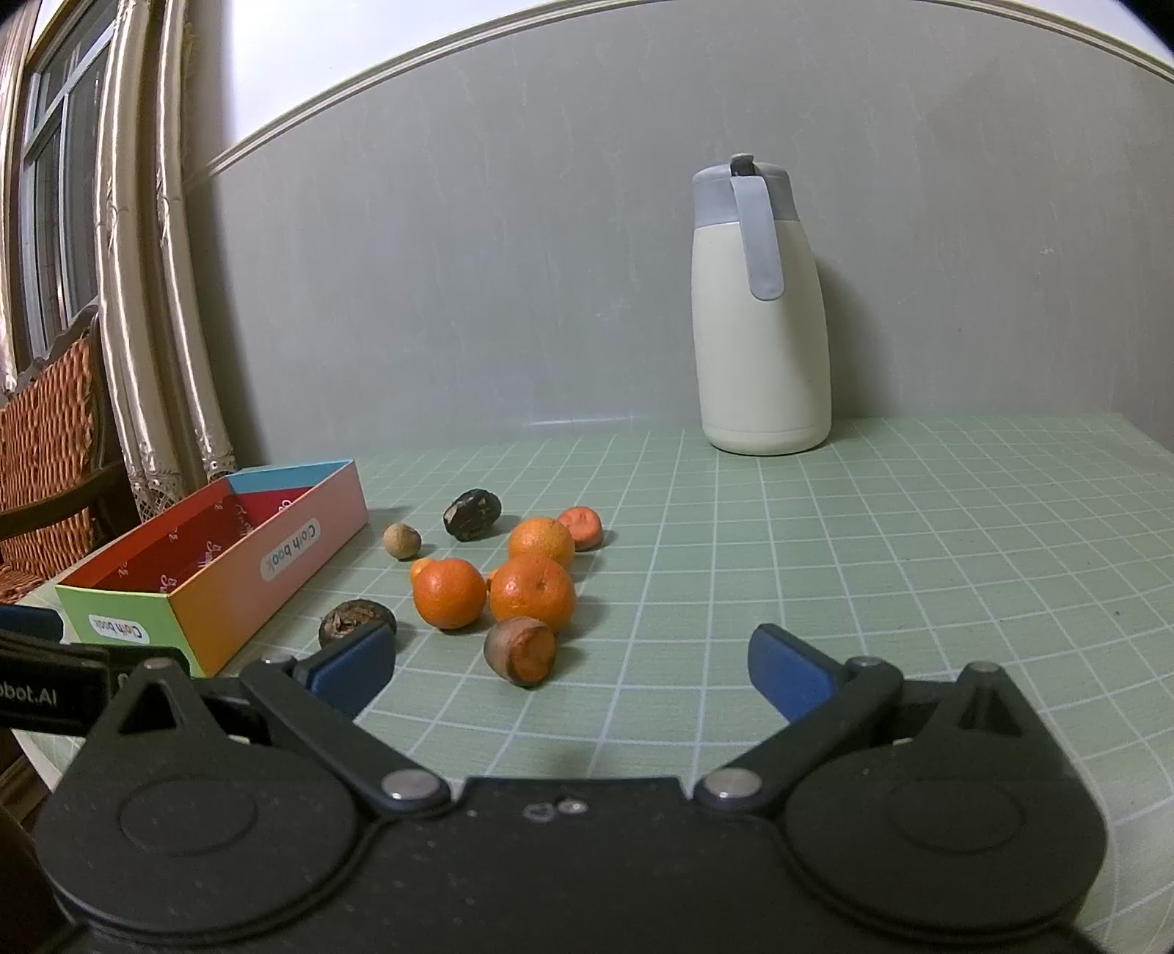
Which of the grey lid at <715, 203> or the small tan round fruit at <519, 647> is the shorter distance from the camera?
Should be the small tan round fruit.
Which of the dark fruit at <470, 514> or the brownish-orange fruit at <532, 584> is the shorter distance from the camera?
Should be the brownish-orange fruit.
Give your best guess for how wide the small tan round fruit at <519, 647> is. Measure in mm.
32 millimetres
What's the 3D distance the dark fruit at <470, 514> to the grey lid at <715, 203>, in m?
0.336 metres or so.
